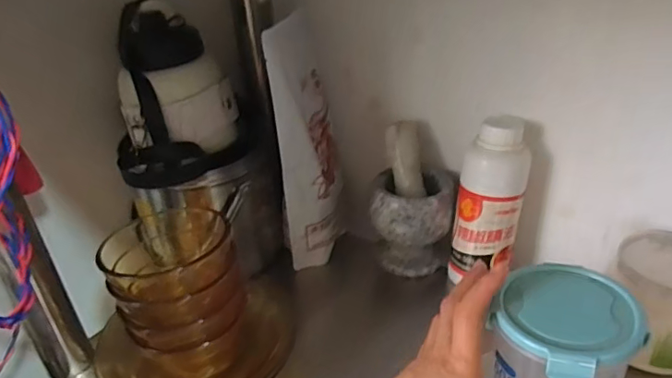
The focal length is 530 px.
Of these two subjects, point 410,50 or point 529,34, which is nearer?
point 529,34

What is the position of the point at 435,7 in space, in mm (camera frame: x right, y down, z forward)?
(105, -189, 571)

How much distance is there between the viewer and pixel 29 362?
0.610 meters

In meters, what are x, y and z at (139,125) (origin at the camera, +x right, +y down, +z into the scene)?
(-0.189, -0.060, 0.523)

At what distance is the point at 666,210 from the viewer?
1.662 ft

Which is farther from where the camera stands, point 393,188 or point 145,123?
point 393,188

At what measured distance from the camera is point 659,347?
455mm

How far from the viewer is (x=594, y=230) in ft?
1.824

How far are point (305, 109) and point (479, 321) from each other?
0.325 m

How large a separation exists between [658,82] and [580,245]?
0.185m

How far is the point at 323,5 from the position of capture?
0.651 m

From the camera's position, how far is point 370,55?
63.8cm

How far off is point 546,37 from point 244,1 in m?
0.317

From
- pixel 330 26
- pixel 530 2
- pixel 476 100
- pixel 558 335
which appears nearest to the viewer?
pixel 558 335

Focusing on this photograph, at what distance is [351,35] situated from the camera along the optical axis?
0.645 m

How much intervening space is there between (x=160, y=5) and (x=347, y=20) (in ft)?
0.696

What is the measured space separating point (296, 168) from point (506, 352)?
297 millimetres

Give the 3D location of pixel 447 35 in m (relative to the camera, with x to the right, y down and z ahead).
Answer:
(0.119, -0.162, 0.575)

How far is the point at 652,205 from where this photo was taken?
20.18 inches

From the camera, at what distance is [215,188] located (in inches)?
22.63

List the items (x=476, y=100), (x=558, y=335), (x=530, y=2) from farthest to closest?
(x=476, y=100), (x=530, y=2), (x=558, y=335)

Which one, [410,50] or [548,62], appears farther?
[410,50]

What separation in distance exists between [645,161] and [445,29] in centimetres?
24.2
